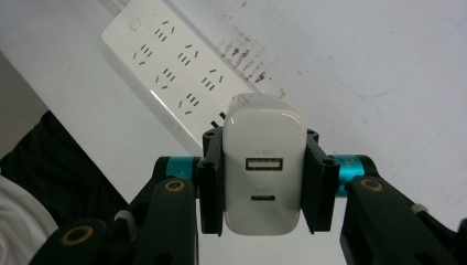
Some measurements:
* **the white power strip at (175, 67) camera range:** 28.1 centimeters.
